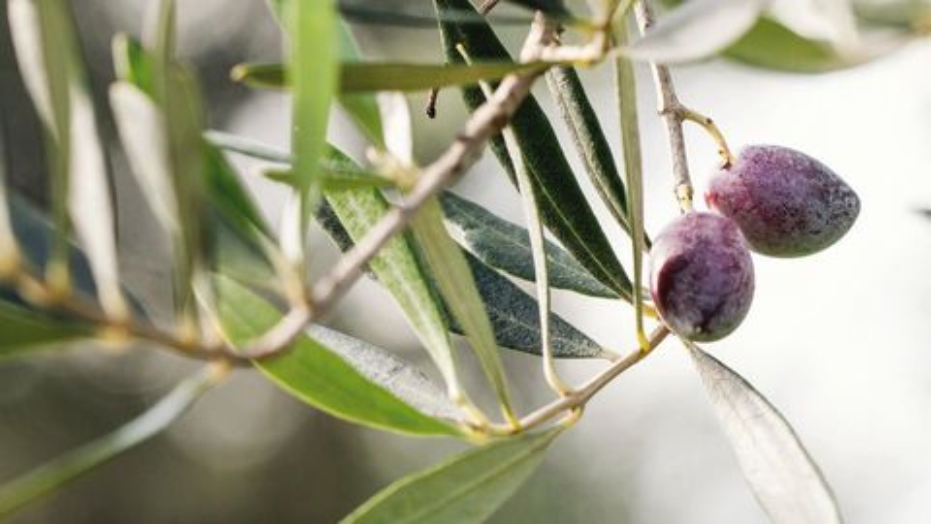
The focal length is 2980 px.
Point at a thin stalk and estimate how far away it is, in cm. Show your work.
Pixel: (534, 247)
Opposite edges: (460, 45), (565, 394)
Size in pixels = √((565 − 460)² + (394 − 45)²) = 364 px
Actual size ≈ 5.2 cm
Depth = focal length × actual size ÷ size in pixels = 2980 × 5.2 ÷ 364 = 42.6 cm
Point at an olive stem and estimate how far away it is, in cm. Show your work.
Pixel: (586, 389)
Opposite edges: (491, 433), (668, 334)
Size in pixels = √((668 − 491)² + (433 − 334)²) = 203 px
Actual size ≈ 2.9 cm
Depth = focal length × actual size ÷ size in pixels = 2980 × 2.9 ÷ 203 = 42.6 cm
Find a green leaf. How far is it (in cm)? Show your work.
Pixel: (487, 280)
Opposite edges: (212, 132), (608, 354)
Size in pixels = √((608 − 212)² + (354 − 132)²) = 454 px
Actual size ≈ 7.1 cm
Depth = focal length × actual size ÷ size in pixels = 2980 × 7.1 ÷ 454 = 46.6 cm
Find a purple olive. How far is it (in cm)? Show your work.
Pixel: (784, 200)
Opposite edges: (710, 181), (854, 220)
Size in pixels = √((854 − 710)² + (220 − 181)²) = 149 px
Actual size ≈ 2.4 cm
Depth = focal length × actual size ÷ size in pixels = 2980 × 2.4 ÷ 149 = 48.0 cm
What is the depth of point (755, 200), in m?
0.468
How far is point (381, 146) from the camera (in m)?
0.371
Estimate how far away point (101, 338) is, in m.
0.330
